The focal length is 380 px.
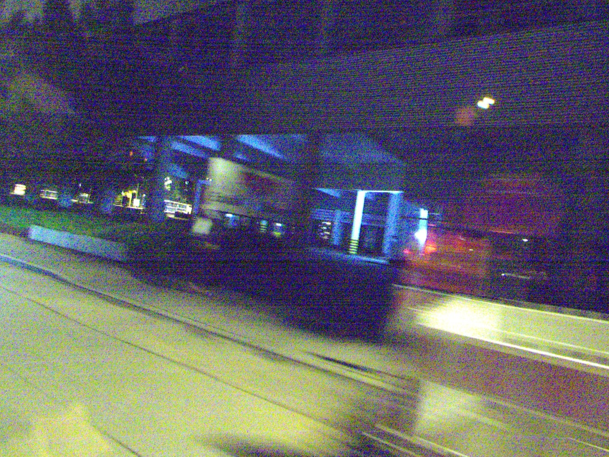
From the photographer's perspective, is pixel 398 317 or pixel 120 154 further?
pixel 120 154

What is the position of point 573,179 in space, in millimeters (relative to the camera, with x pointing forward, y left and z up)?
(16029, -11755, 2080)

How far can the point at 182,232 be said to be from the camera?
424 inches

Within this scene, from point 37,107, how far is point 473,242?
1820 inches

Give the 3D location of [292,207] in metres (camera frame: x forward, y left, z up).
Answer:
(12.90, 0.40, 0.69)

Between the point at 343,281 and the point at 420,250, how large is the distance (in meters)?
16.8

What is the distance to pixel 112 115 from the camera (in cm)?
1466

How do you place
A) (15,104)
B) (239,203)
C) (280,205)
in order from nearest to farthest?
(239,203)
(280,205)
(15,104)

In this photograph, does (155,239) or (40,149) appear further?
(40,149)

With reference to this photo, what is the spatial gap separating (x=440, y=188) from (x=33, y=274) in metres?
19.3

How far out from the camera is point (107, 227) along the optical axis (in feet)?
44.9

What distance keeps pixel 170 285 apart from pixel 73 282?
6.16 ft

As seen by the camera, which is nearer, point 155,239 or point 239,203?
point 155,239

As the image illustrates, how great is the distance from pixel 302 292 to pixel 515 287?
13.6 meters

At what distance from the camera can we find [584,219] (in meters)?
9.45

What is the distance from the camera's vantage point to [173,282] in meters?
8.92

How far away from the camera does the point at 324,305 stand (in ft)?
27.5

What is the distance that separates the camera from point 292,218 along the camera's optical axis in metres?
13.0

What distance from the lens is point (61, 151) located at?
14.3 m

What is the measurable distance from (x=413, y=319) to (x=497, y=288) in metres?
11.5

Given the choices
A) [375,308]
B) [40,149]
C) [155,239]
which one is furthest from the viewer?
[40,149]

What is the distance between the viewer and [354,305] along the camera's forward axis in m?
8.62

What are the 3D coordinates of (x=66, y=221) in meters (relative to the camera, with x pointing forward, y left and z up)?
(14.22, 8.76, 0.23)
